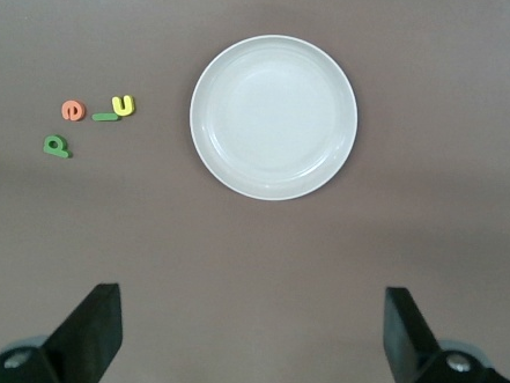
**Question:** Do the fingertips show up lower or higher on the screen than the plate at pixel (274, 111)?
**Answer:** Lower.

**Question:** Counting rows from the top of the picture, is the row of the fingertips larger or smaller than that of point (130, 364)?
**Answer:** Smaller.

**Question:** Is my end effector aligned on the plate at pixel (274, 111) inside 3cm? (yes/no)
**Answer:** No.

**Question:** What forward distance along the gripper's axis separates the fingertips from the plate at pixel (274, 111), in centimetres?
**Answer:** 39.7cm.

